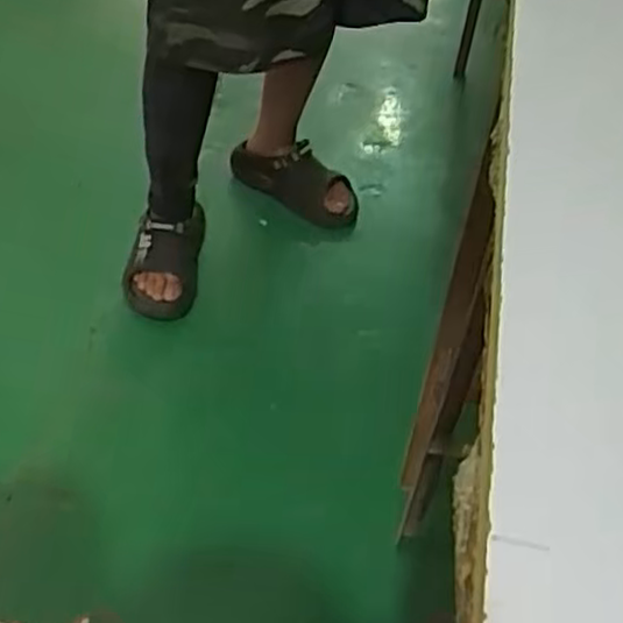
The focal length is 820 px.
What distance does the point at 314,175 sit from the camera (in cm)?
163.3

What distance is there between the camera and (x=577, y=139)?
2.657 feet

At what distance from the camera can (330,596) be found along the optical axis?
116.6 cm

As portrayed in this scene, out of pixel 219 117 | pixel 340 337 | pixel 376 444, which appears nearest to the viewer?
pixel 376 444

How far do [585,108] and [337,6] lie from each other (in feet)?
1.830

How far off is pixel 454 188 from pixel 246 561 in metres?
0.791

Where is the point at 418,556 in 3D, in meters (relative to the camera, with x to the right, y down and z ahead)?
(0.151, 0.344, 1.156)

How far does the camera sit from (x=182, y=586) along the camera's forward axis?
119.3cm

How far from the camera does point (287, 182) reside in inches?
64.25

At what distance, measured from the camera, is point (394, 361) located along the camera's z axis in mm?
1332

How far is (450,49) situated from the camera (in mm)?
2089

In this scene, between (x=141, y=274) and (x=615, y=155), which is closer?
(x=615, y=155)

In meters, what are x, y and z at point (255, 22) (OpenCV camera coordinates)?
(-0.081, -0.418, 1.195)

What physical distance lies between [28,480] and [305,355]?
47.1 centimetres

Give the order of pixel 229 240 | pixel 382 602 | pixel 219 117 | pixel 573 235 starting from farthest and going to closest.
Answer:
pixel 219 117, pixel 229 240, pixel 382 602, pixel 573 235

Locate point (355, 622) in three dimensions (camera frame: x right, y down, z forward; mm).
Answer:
(62, 431, 1141)

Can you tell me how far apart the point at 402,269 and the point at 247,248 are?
0.998 feet

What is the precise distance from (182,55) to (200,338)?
0.468 m

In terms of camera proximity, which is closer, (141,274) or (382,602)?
(382,602)

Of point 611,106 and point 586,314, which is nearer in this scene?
point 611,106

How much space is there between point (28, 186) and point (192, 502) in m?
0.809

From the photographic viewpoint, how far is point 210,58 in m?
1.235

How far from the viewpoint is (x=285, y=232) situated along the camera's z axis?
1592 millimetres
